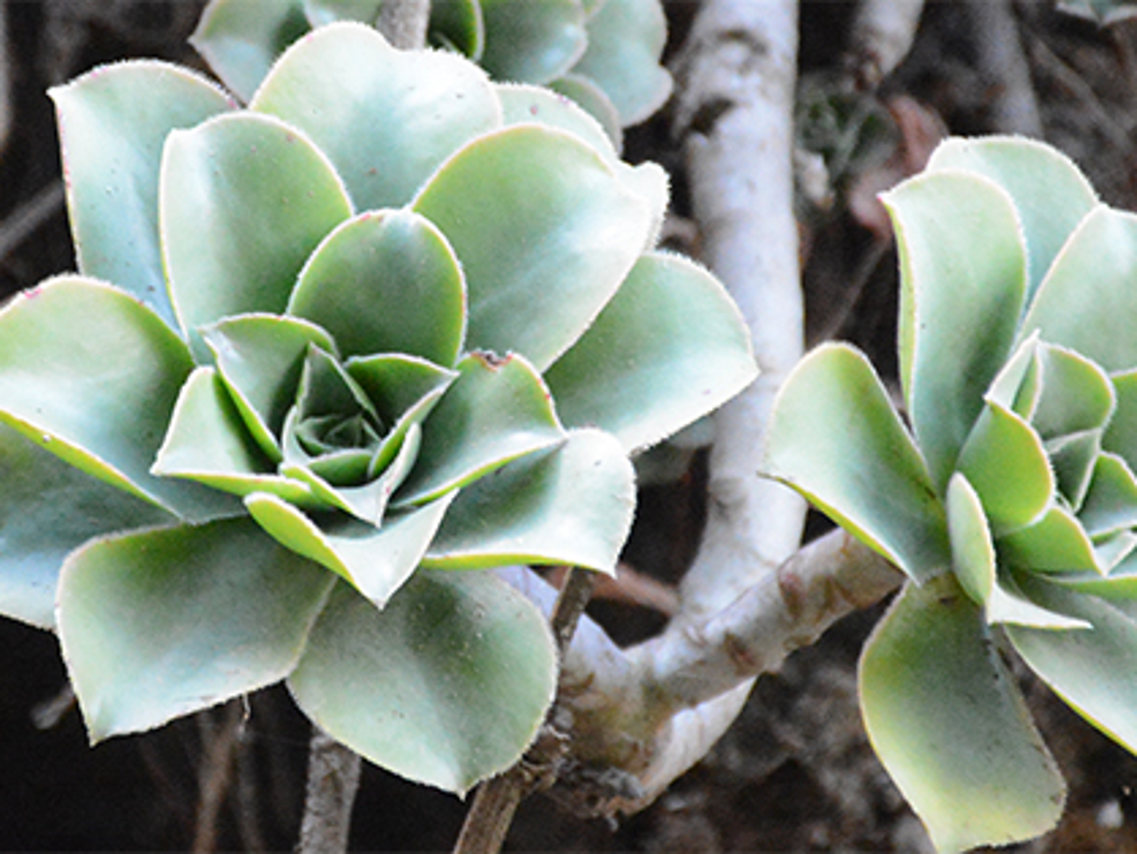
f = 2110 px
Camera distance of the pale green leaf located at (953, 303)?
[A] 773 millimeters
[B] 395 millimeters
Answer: B
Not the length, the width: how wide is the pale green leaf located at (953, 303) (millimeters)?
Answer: 23 millimeters.
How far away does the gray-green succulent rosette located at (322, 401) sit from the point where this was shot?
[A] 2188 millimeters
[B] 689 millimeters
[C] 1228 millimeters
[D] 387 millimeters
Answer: D
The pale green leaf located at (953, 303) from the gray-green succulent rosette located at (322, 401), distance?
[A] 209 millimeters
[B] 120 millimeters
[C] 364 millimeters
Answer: B
